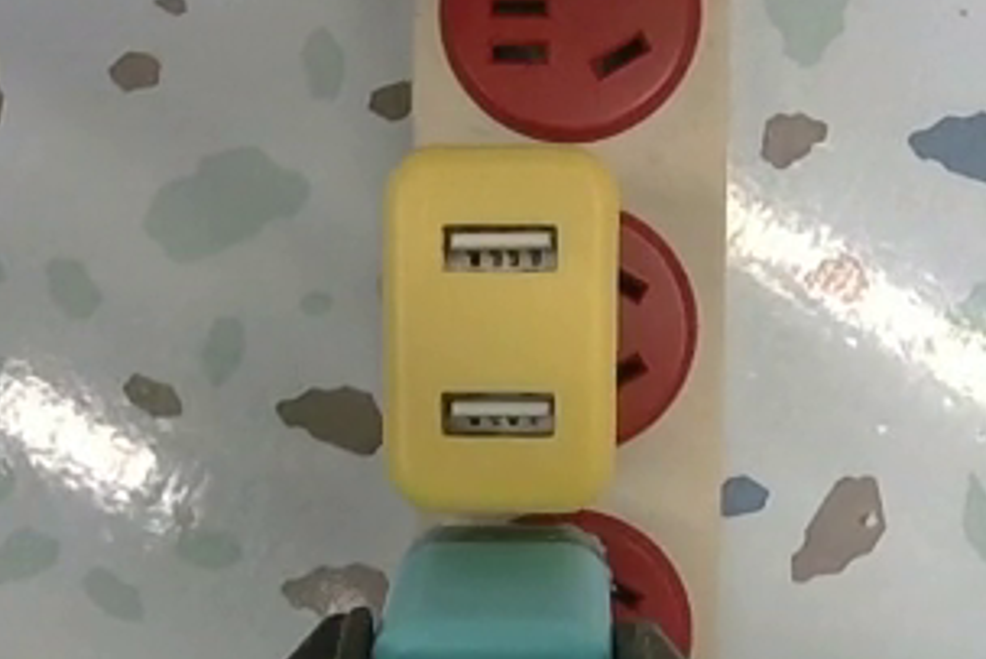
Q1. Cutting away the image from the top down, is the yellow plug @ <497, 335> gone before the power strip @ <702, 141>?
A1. No.

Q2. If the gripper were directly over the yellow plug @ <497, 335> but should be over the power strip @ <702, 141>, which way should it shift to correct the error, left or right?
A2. Right.

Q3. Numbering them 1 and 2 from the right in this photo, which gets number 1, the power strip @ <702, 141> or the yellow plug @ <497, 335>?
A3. The power strip.

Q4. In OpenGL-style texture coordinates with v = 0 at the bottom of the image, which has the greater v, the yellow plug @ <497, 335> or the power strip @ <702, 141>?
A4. The power strip.

